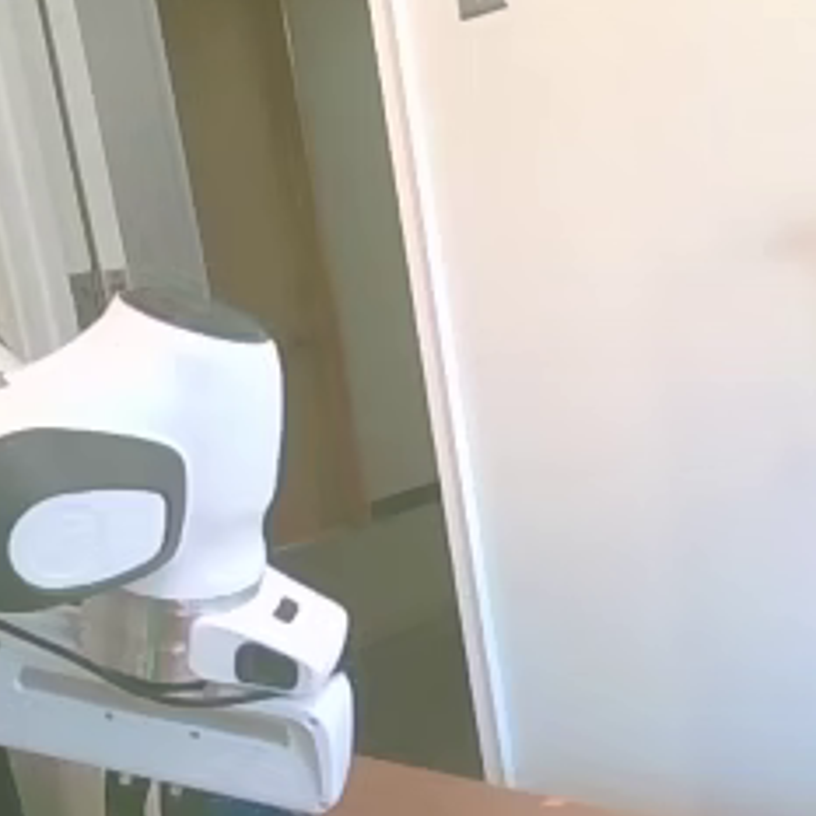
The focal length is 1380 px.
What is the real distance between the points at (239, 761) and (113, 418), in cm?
20.8
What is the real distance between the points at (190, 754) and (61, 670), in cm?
7.7
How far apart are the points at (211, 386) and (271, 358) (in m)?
0.041
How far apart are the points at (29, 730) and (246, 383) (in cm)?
23.4
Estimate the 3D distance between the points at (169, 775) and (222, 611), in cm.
11.3
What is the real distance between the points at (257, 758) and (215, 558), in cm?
11.9
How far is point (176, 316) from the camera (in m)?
0.600
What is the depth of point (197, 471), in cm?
61.5
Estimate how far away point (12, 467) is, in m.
0.547
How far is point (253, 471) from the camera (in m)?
0.635
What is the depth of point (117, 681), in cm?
68.5
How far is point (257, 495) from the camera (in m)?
0.645
